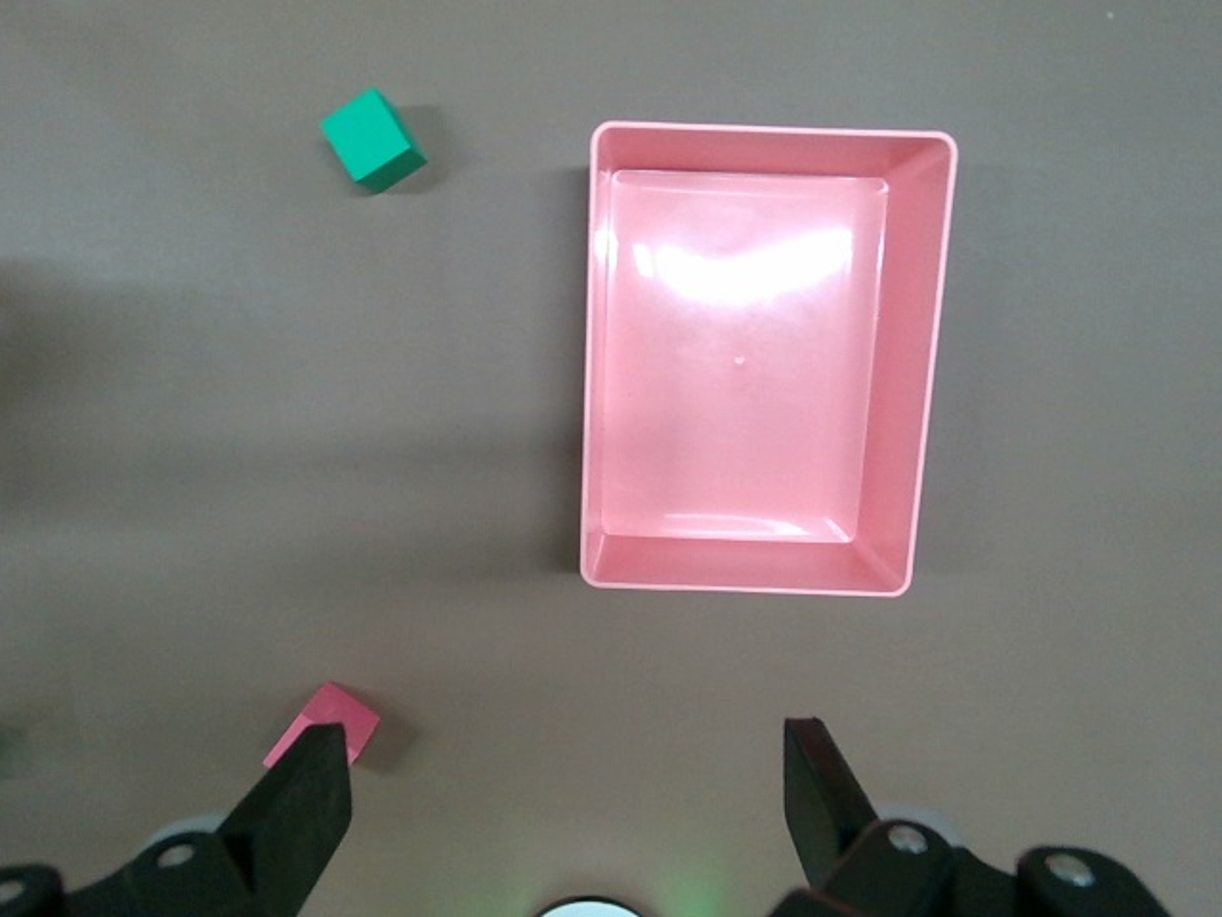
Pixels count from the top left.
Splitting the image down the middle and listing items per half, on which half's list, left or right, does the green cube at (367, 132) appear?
left

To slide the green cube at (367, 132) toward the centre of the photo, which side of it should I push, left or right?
left

